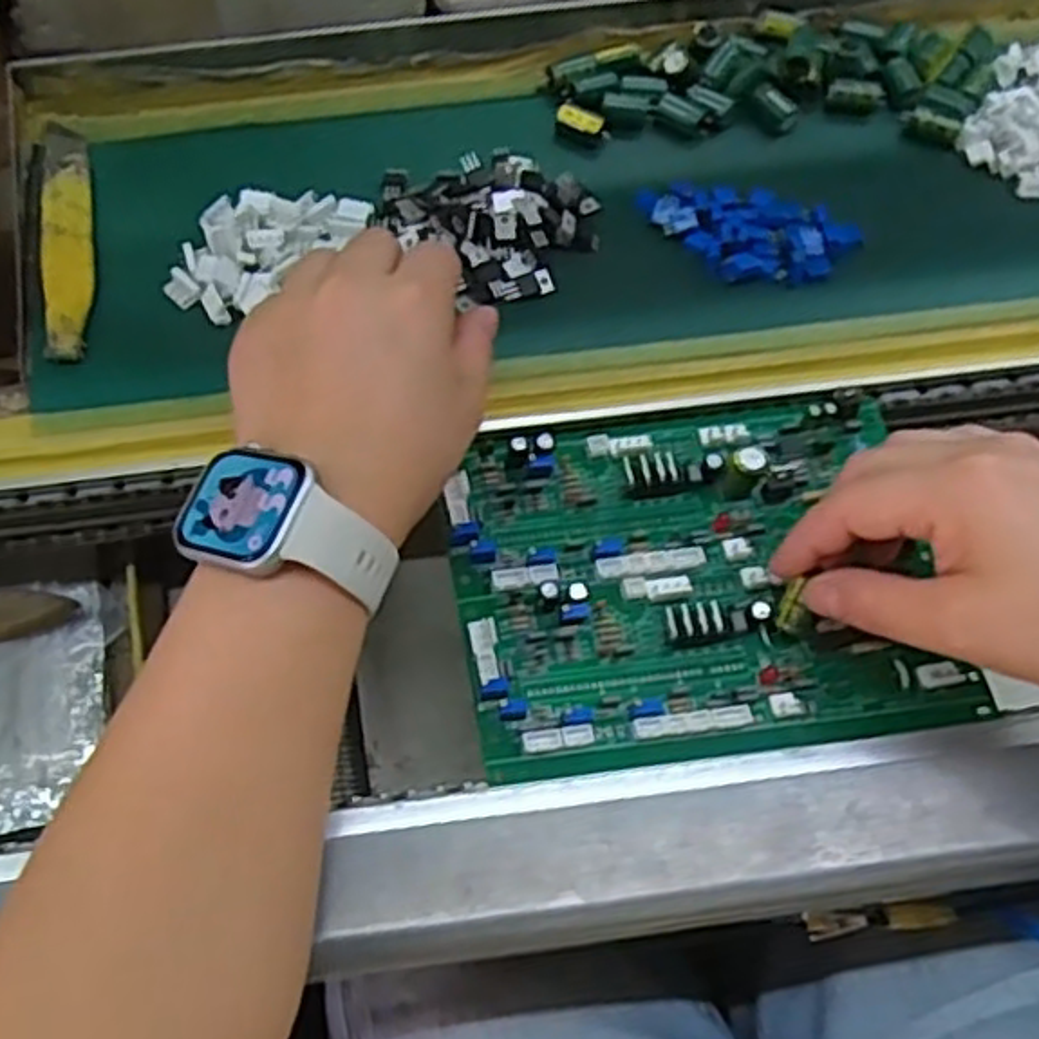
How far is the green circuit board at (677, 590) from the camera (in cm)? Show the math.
Edge pixels: (481, 754), (989, 687)
Real size across the line of sight ≈ 18.7 cm
Size in the image = sqrt((989 - 481)^2 + (754 - 687)^2) = 512 px
Focal length ≈ 1030 px
Depth = focal length * real size / size in the image = 1030 * 18.7 / 512 = 37.6 cm
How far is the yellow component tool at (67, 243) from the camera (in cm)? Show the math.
Edge pixels: (67, 128), (67, 362)
Real size across the line of sight ≈ 10.0 cm
Size in the image = 362 - 128 = 234 px
Depth = focal length * real size / size in the image = 1030 * 10.0 / 234 = 44.0 cm
